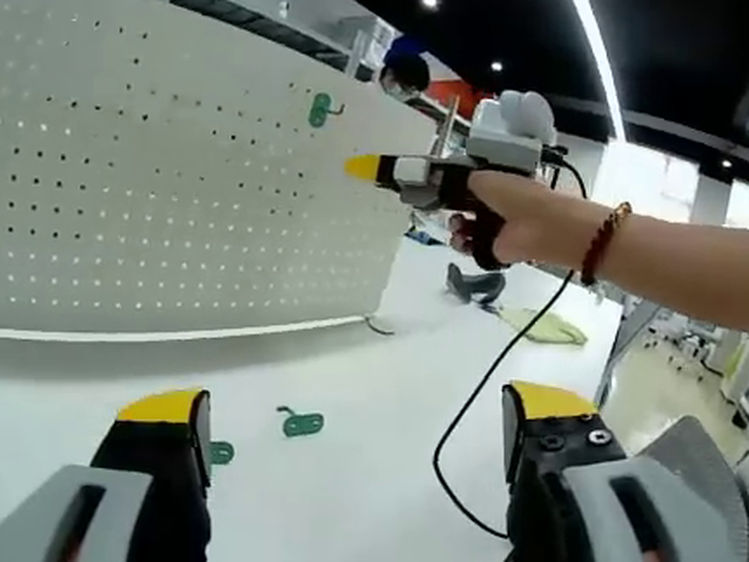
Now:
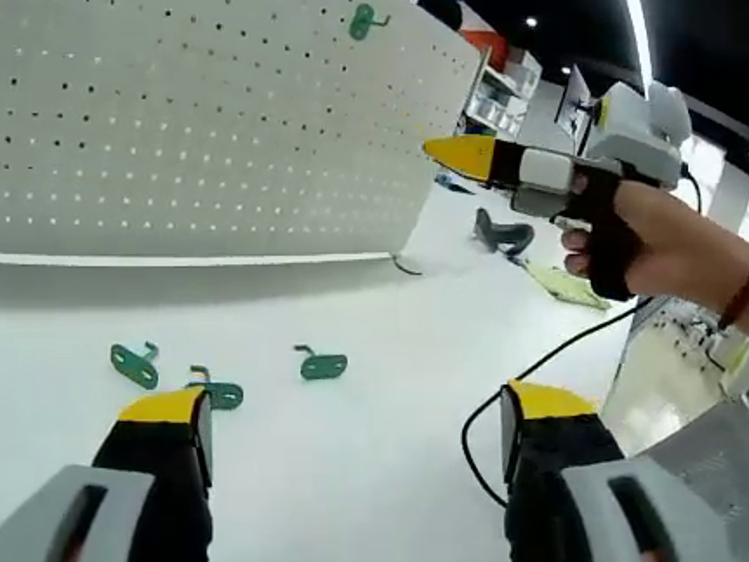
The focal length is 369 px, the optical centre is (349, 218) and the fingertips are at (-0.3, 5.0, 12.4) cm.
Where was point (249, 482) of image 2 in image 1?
[243, 526]
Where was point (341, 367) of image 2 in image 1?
[318, 425]
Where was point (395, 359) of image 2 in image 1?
[370, 414]
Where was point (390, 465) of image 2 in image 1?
[372, 509]
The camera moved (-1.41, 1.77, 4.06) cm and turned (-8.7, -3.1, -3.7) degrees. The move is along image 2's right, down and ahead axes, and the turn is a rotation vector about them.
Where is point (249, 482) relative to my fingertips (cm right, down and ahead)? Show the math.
Same point in image 1: (243, 526)
Lens distortion: too large to triangulate
Depth by eye ≈ 18.3 cm
Right of the camera ≈ -6.4 cm
Down from the camera ≈ 16.7 cm
Offset = (right, down, depth) - fingertips = (-6.4, 16.7, 18.3) - (-0.3, 5.0, 12.4) = (-6.1, 11.7, 5.9) cm
Between the fingers? no
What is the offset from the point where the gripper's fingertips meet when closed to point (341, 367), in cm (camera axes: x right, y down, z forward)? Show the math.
Same point in image 1: (318, 425)
Lens distortion: too large to triangulate
Depth by eye ≈ 30.9 cm
Right of the camera ≈ -0.7 cm
Down from the camera ≈ 13.3 cm
Offset = (right, down, depth) - fingertips = (-0.7, 13.3, 30.9) - (-0.3, 5.0, 12.4) = (-0.4, 8.3, 18.5) cm
Between the fingers? no
